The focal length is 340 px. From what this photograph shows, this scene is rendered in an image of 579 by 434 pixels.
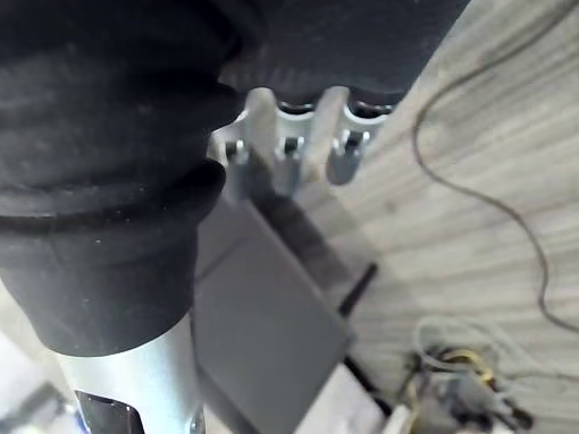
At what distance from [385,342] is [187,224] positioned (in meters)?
1.239

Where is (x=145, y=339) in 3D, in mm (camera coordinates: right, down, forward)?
(-28, 24, 63)

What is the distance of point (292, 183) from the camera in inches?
7.30

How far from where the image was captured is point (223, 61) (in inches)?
2.60

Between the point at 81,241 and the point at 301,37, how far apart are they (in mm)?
63

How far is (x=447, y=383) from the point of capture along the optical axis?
1.000m

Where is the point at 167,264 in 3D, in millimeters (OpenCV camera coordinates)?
(-23, 9, 62)

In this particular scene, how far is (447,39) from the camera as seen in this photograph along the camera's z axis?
0.578 m

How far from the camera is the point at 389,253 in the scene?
3.037 feet

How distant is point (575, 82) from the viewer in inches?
20.49

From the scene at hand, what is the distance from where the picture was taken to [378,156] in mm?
776

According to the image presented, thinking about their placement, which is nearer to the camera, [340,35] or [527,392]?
[340,35]

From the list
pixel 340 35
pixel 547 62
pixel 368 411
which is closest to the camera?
pixel 340 35

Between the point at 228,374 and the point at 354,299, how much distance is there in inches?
15.84

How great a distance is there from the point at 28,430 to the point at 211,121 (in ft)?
3.517

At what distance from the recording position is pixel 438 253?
2.741 feet

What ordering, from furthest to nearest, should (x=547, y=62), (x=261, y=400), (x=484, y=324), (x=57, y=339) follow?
(x=484, y=324), (x=261, y=400), (x=547, y=62), (x=57, y=339)

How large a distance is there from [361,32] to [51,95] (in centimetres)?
6.5

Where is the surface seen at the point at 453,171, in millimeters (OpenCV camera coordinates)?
(321, -88, 700)

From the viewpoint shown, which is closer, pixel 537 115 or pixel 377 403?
pixel 537 115

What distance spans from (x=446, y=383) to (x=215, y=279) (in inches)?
31.39

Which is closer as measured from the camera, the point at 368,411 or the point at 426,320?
the point at 426,320

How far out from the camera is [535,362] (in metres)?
0.860
